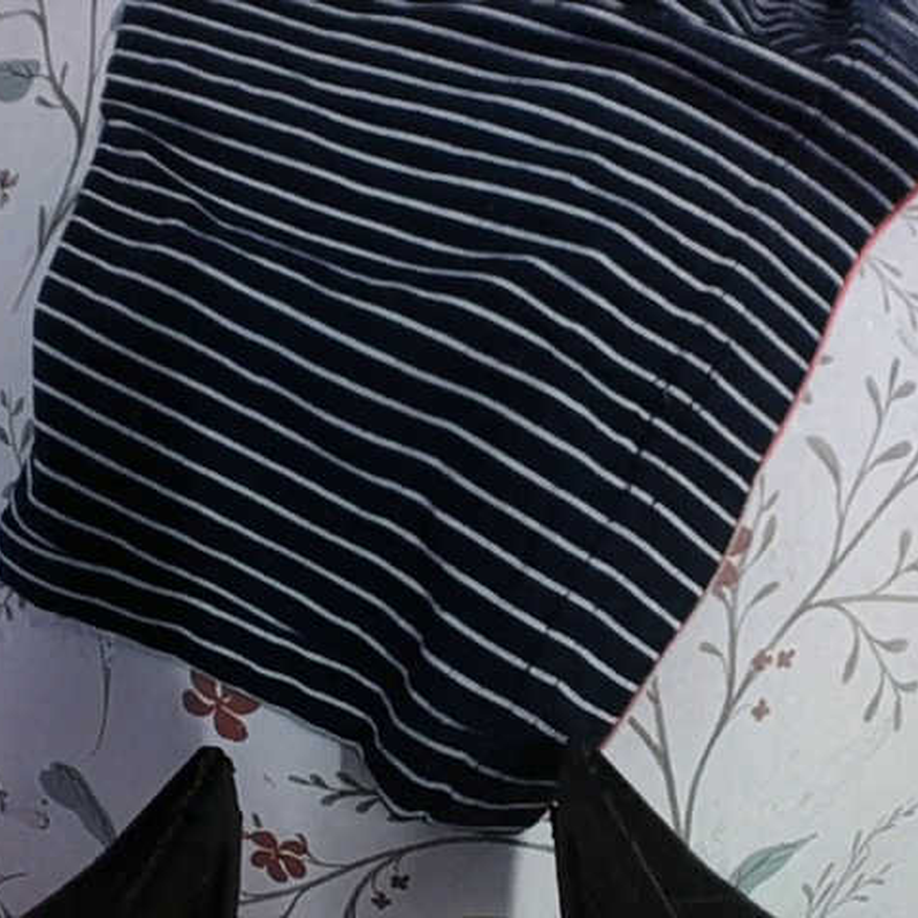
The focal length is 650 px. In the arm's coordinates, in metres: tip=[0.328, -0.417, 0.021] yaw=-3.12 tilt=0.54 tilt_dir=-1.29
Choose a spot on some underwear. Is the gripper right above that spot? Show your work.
Underwear: at (437, 301)
Spot straight below the gripper: (409, 750)
Gap right in the image: about 0.005 m
Gap up in the image: about 0.079 m
Image right, in the arm's axes = (cos(yaw), sin(yaw)) = (cos(-3.12), sin(-3.12)) = (-1.000, -0.022)
Image up, in the arm's axes = (-sin(yaw), cos(yaw)) = (0.022, -1.000)
Move = gap right * image right + gap up * image up = 0.005 * (-1.000, -0.022) + 0.079 * (0.022, -1.000) = (-0.003, -0.079) m
Target = tip + move = (0.328, -0.417) + (-0.003, -0.079) = (0.325, -0.496) m
Length of the move = sqrt((-0.003)^2 + (-0.079)^2) = 0.079 m
Lined up (within 0.02 m)? 0.079 >= 0.02, so no
